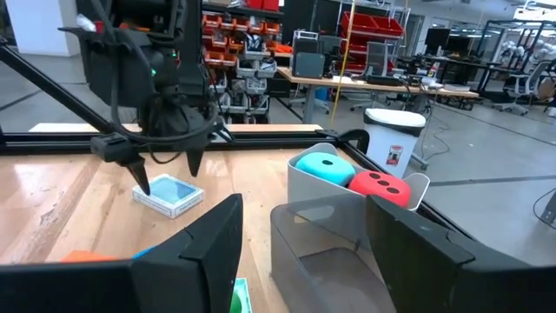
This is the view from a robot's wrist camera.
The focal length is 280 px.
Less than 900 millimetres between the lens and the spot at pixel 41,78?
yep

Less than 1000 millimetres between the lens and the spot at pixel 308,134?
yep

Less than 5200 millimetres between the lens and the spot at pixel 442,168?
yep

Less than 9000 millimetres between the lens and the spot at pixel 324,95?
yep

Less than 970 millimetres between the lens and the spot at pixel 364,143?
yep

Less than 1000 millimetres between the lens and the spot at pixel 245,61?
nope

